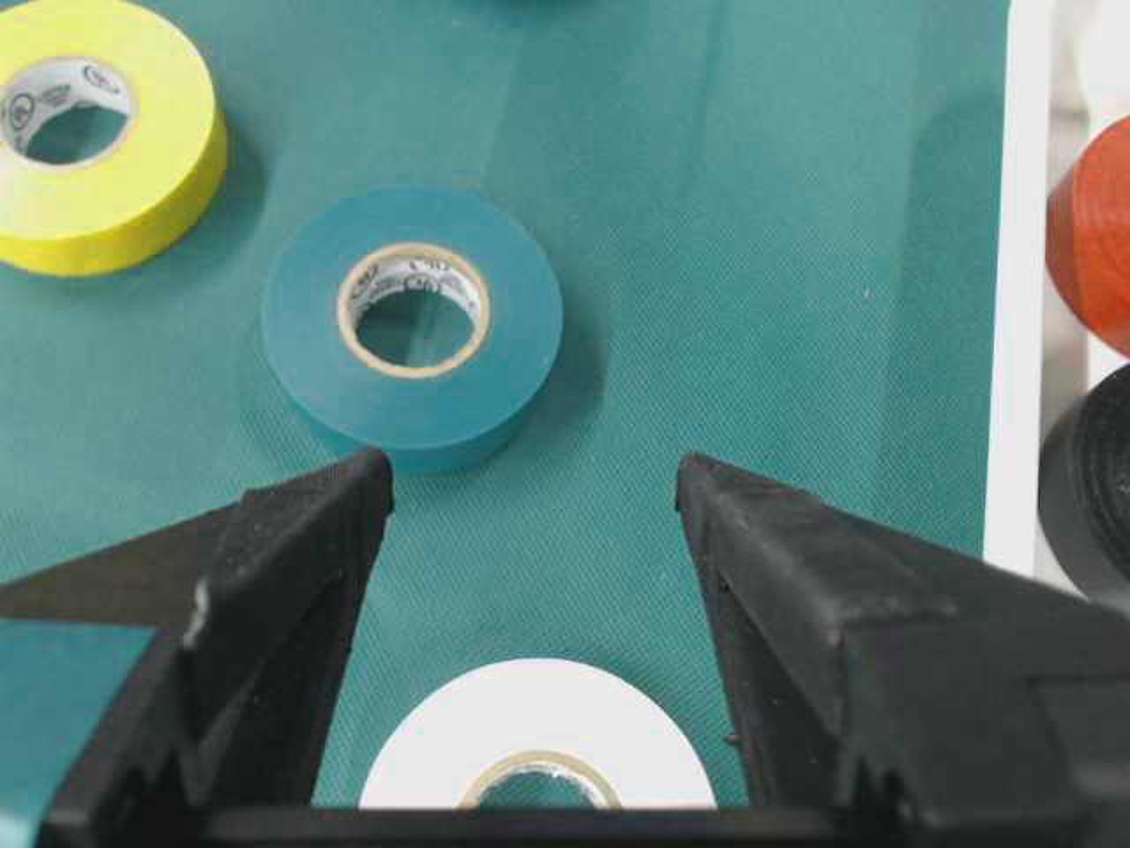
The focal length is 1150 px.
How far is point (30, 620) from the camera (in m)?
0.088
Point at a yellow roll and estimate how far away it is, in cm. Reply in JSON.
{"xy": [99, 212], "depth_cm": 27.7}
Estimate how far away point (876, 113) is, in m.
0.332
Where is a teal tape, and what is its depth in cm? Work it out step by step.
Location: (382, 242)
Opposite edges: (288, 246), (536, 391)
Span in pixels = sqrt((536 - 288)^2 + (391 - 246)^2) = 287 px
Real span ≈ 7.1 cm
Distance from the camera = focal length * real span / span in pixels = 1150 * 7.1 / 287 = 28.4 cm
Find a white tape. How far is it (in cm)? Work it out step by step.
Location: (567, 719)
Opposite edges: (394, 734), (682, 734)
Span in pixels = 682 - 394 = 288 px
Real span ≈ 6.0 cm
Distance from the camera = focal length * real span / span in pixels = 1150 * 6.0 / 288 = 24.0 cm
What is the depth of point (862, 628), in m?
0.090
